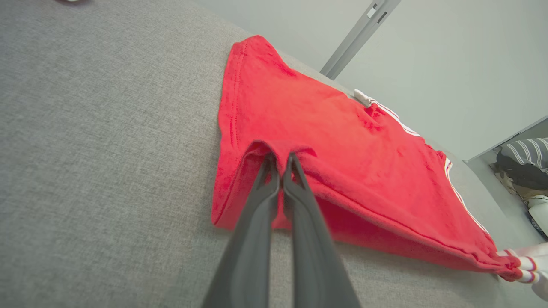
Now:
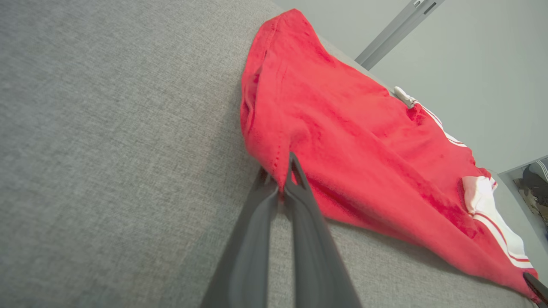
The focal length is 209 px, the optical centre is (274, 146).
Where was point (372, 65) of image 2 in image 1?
[336, 74]
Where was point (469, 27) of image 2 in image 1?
[417, 30]
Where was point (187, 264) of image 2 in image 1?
[172, 238]
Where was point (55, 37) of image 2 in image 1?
[52, 76]
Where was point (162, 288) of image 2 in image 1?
[154, 257]
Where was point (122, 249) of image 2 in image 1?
[121, 230]
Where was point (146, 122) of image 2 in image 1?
[132, 136]
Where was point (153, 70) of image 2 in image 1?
[134, 96]
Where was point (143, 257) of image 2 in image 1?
[137, 235]
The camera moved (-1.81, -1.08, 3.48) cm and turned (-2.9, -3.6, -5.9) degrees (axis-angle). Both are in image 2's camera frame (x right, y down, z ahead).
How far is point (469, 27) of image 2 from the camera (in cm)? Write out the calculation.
Same point in image 1: (417, 30)
Lens distortion: too large to triangulate
Depth: about 50.5 cm
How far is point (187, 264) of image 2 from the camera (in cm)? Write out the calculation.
Same point in image 1: (172, 238)
Lens distortion: small
Corrected for the turn = (172, 238) rotated by (2.9, 3.6, 5.9) degrees = (182, 214)
Parallax in y = 214 - 264 = -50 px
Pixels from centre = 214 - 146 = 68 px
Depth = (focal length * move down - pixels from centre * move ahead) / parallax = (209 * (-1.08) - 68 * 3.48) / (-50) = (-225.72 - 236.64) / (-50) = -462.36 / (-50) = 9.2 cm
